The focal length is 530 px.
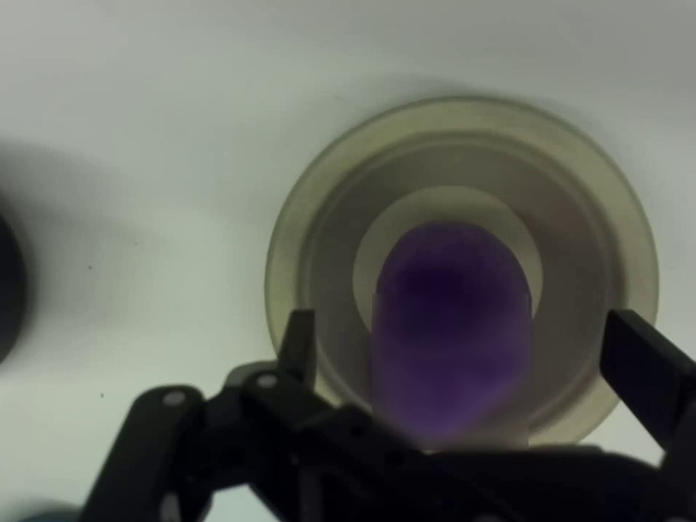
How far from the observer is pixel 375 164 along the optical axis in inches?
9.47

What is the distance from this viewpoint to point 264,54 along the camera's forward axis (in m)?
0.245

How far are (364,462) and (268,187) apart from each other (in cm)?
18.6

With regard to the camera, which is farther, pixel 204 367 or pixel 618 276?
pixel 204 367

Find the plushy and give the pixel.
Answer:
[454, 282]

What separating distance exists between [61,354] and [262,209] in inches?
5.07

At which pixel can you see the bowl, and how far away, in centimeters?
(466, 116), 23.9 centimeters

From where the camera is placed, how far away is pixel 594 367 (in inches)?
9.40

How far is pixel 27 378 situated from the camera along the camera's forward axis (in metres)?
0.275

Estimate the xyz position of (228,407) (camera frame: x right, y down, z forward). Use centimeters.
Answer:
(-2.6, 3.1, 11.4)

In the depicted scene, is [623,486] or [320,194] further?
[320,194]

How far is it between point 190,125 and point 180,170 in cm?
2.2

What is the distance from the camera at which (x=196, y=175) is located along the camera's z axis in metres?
0.255

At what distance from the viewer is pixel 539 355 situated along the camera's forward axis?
243 mm

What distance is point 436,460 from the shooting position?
85mm

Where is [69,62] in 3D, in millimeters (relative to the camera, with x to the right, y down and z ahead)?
(-131, -94, 253)

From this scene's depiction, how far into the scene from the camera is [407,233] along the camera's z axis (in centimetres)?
24.5

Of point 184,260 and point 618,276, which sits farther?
point 184,260

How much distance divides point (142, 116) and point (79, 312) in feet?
0.337
